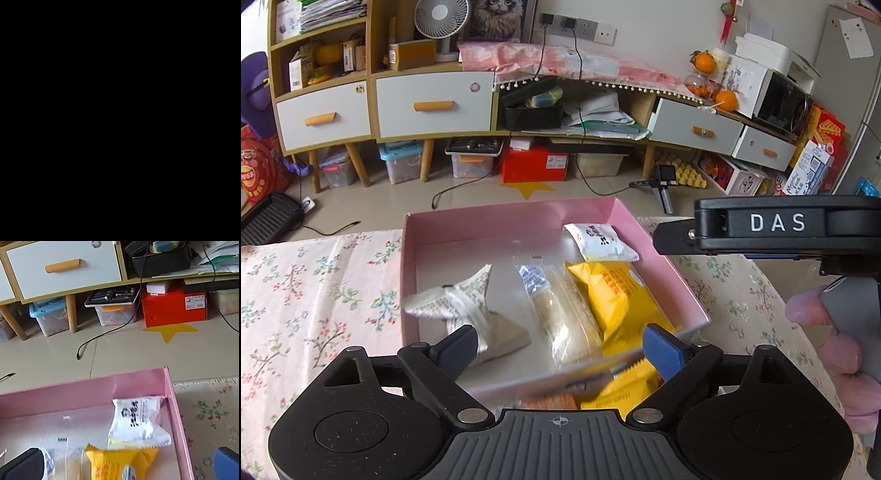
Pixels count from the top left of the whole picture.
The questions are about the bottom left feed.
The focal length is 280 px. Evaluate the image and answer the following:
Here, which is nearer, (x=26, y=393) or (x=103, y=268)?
(x=26, y=393)

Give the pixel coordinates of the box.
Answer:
(70,393)

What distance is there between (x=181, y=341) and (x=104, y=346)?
0.260 m

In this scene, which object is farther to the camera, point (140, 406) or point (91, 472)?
point (140, 406)

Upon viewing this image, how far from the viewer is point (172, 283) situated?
938 mm

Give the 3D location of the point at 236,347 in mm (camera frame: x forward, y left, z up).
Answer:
(836, -367, 45)

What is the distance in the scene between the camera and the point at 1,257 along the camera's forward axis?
84.4 centimetres

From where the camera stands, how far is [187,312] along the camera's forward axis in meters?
0.954

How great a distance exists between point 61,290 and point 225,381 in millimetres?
728

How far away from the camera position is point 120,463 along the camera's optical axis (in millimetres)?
223

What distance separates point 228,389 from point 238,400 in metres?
0.019

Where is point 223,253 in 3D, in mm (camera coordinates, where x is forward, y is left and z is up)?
(805, -322, 342)

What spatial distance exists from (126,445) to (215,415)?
108 mm

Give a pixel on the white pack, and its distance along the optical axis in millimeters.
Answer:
(137, 421), 275 millimeters

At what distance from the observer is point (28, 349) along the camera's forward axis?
1058 mm

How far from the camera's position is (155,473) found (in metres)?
0.255

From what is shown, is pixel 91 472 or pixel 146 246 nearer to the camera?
pixel 91 472

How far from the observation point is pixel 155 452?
0.252 meters

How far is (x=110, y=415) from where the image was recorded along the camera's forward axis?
12.65 inches

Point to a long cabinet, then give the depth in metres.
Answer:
(63, 267), 0.857 metres
